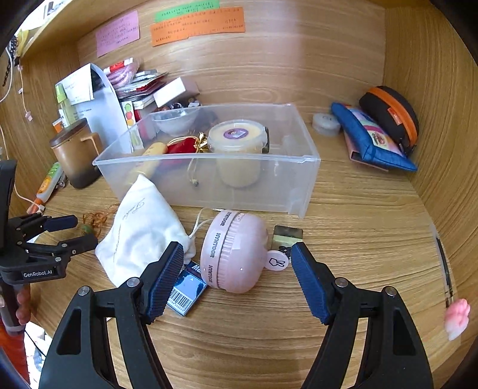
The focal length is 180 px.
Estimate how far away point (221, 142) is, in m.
0.20
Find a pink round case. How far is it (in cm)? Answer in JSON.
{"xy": [234, 253], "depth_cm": 9.8}
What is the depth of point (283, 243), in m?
0.14
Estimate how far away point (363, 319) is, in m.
0.11
